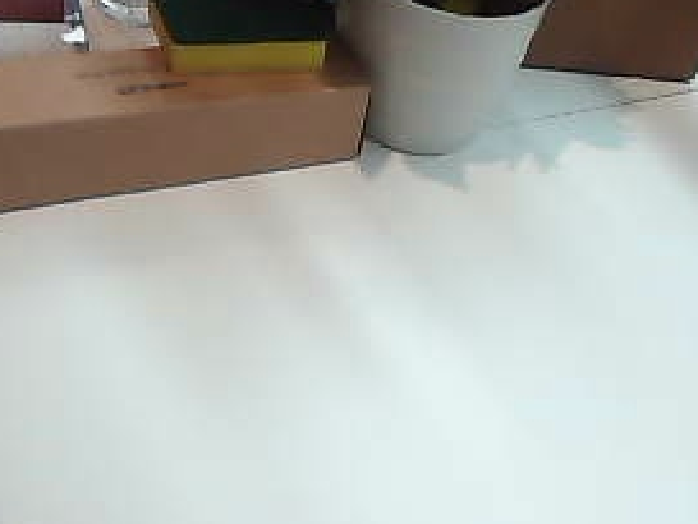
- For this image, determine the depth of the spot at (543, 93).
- Looks like 37.3 in.
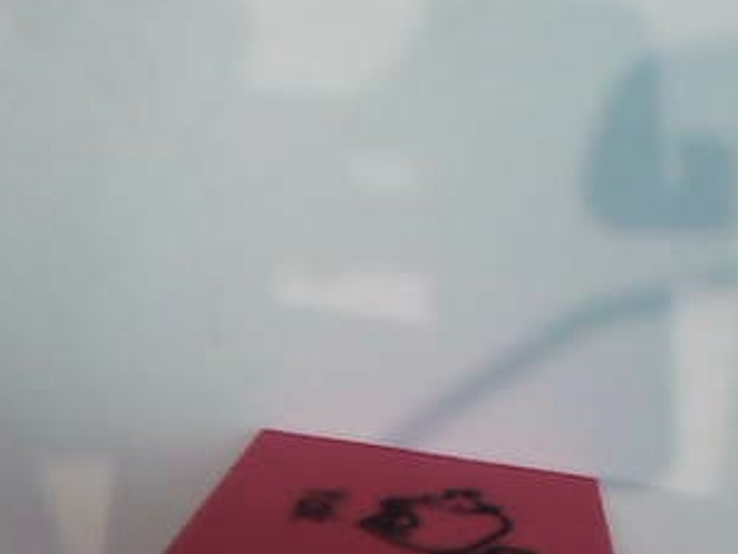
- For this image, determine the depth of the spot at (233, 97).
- Looks like 6.0 in.
